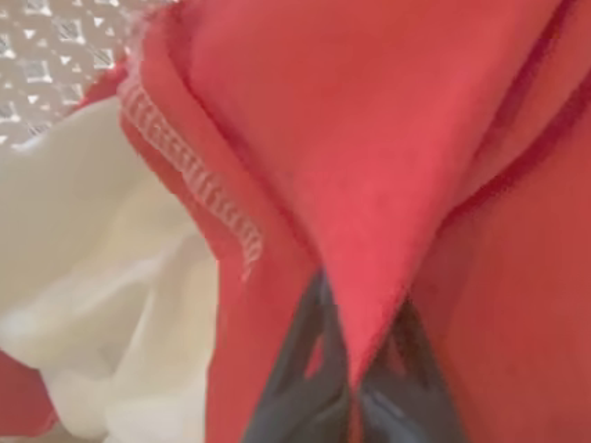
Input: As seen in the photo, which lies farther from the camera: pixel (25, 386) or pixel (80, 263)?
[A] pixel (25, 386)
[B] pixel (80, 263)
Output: [A]
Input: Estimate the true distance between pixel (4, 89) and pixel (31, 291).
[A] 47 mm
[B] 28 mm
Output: [A]
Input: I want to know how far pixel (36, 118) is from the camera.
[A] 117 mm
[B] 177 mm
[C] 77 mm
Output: [B]
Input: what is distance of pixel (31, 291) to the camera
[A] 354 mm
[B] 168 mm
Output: [B]
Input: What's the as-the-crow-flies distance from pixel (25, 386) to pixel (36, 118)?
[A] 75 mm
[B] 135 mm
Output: [A]
